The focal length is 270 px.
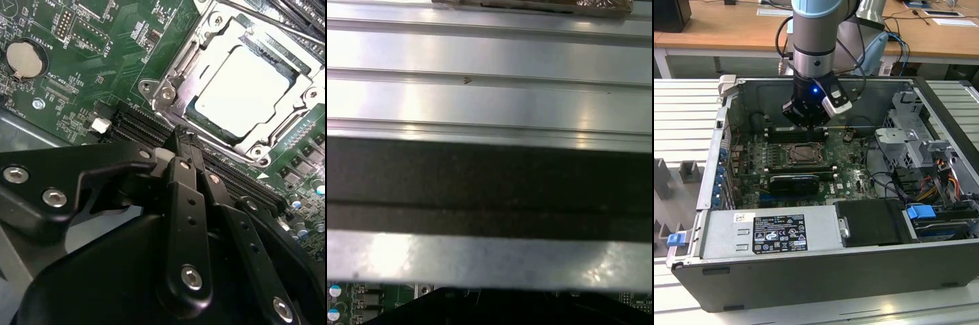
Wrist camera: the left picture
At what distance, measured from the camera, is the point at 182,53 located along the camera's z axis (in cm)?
14.5

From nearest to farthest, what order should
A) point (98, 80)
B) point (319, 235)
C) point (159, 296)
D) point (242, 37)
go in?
point (159, 296) < point (242, 37) < point (98, 80) < point (319, 235)

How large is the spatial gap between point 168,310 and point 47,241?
0.035 meters

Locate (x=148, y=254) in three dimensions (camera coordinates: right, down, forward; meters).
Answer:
(-0.004, 0.025, 0.073)

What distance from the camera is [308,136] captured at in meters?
0.172

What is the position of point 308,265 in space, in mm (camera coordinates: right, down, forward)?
(50, 35, 91)

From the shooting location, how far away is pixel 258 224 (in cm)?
10.7

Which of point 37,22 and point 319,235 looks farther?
point 319,235

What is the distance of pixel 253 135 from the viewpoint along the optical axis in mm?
166

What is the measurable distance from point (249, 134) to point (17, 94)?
0.481 feet

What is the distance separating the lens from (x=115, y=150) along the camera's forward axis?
0.339 ft

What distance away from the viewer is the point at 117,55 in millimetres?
151

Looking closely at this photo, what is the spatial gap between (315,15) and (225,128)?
0.073 m

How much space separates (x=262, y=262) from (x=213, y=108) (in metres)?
0.100

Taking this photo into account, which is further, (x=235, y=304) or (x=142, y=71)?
(x=142, y=71)

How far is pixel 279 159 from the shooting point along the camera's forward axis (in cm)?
18.2

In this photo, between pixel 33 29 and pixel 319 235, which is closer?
pixel 33 29

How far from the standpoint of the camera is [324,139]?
167 millimetres

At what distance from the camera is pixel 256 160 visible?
0.179m

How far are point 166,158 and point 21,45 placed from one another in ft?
0.335

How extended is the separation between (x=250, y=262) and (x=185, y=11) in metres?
0.124

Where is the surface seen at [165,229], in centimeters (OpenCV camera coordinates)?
(0.1, 2.0, 7.9)

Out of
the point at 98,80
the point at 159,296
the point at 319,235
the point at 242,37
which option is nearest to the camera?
the point at 159,296
